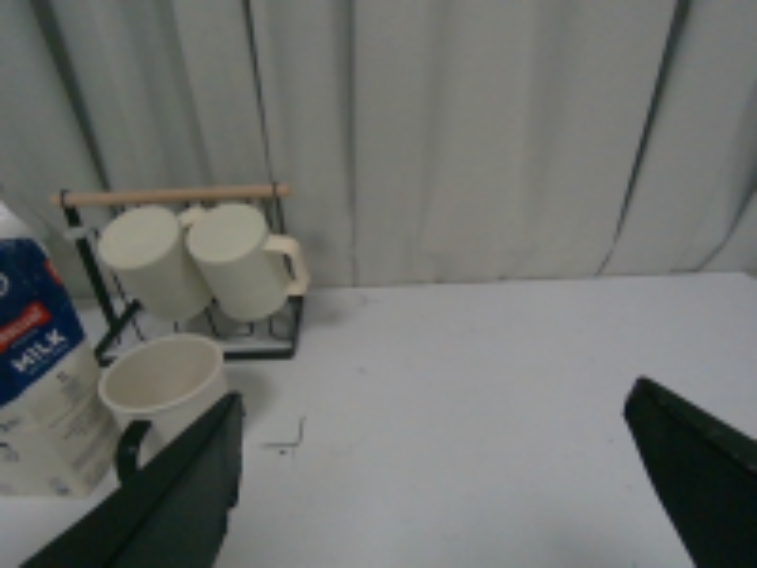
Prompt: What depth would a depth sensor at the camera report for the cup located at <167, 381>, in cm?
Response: 43cm

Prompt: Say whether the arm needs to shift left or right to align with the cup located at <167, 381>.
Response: left

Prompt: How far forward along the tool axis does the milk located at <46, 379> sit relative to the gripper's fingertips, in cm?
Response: 18cm

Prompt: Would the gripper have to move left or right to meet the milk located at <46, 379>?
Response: left

